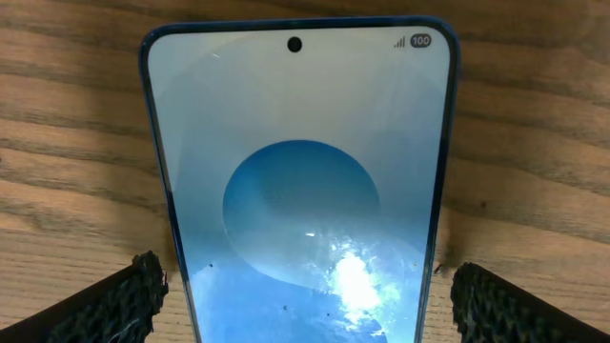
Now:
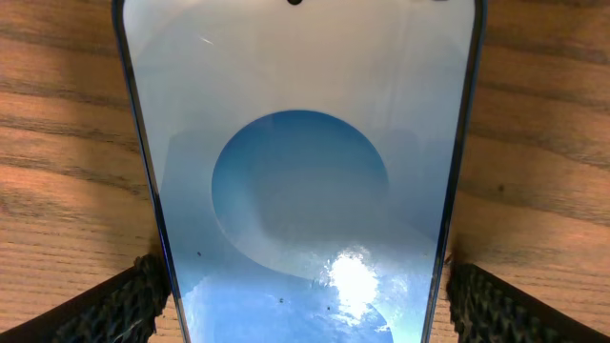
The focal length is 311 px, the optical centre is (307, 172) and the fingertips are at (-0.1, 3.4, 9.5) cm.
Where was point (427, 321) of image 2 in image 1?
[418, 326]
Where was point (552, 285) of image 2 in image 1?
[534, 292]
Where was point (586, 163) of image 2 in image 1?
[559, 181]
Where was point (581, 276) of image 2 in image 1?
[561, 284]
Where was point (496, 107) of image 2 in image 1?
[474, 133]
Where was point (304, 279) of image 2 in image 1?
[305, 288]
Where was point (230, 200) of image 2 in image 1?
[239, 216]
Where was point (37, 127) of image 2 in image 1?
[69, 154]
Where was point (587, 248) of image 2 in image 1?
[565, 258]
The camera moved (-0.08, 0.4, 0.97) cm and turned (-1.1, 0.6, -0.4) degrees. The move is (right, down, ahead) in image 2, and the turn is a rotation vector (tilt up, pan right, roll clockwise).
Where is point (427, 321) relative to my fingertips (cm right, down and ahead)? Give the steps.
In image 1: (418, 326)
Lens distortion: small
With the camera's turn undone = (418, 326) rotated by (1.1, -0.6, 0.4) degrees = (412, 319)
Disparity in x = 412 - 427 = -15 px
Pixels from centre = 412 - 307 = 105 px
Depth = (focal length · move right - pixels from centre · move ahead) / disparity = (311 · (-0.08) - 105 · 0.97) / (-15) = (-24.88 - 101.85) / (-15) = -126.73 / (-15) = 8.4 cm
Right of the camera = (x - centre x) · depth / focal length = (427 - 307) · 8.4 / 311 = 3.2 cm
Down from the camera = (y - centre y) · depth / focal length = (321 - 172) · 8.4 / 311 = 4.0 cm
Offset = (right, down, depth) - fingertips = (3.2, 4.0, 8.4) - (-0.1, 3.4, 9.5) = (3.3, 0.6, -1.1) cm
Would closing now pinch that exact spot? maybe
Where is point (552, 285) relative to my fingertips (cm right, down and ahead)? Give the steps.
In image 1: (534, 292)
Lens distortion: small
With the camera's turn undone = (534, 292) rotated by (1.1, -0.6, 0.4) degrees = (527, 286)
Disparity in x = 527 - 552 = -25 px
Pixels from centre = 527 - 307 = 220 px
Depth = (focal length · move right - pixels from centre · move ahead) / disparity = (311 · (-0.08) - 220 · 0.97) / (-25) = (-24.88 - 213.4) / (-25) = -238.28 / (-25) = 9.5 cm
Right of the camera = (x - centre x) · depth / focal length = (552 - 307) · 9.5 / 311 = 7.5 cm
Down from the camera = (y - centre y) · depth / focal length = (285 - 172) · 9.5 / 311 = 3.5 cm
Offset = (right, down, depth) - fingertips = (7.5, 3.5, 9.5) - (-0.1, 3.4, 9.5) = (7.6, 0.1, 0.0) cm
Would closing now pinch that exact spot? no
